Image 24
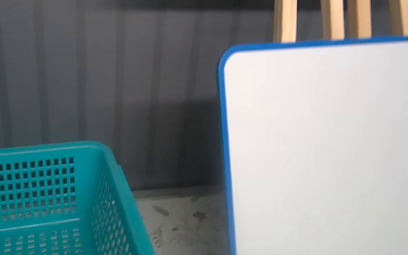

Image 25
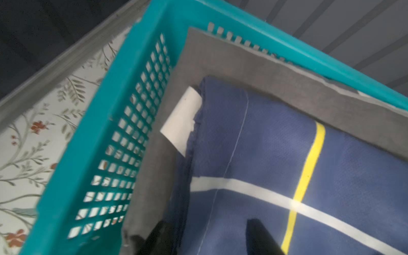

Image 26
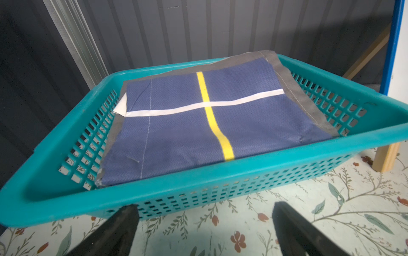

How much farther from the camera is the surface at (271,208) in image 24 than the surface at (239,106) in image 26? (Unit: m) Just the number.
0.143
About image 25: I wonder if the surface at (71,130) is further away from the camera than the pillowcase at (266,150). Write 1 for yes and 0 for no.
1
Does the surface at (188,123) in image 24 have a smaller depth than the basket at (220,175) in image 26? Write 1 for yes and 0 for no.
0
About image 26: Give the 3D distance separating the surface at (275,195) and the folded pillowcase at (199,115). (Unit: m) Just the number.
0.139
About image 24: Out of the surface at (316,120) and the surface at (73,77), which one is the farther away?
surface at (73,77)
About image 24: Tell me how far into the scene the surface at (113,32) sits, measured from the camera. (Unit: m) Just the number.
0.440
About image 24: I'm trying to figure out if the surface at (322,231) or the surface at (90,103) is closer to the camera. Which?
surface at (322,231)
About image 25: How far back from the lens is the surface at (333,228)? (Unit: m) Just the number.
0.127
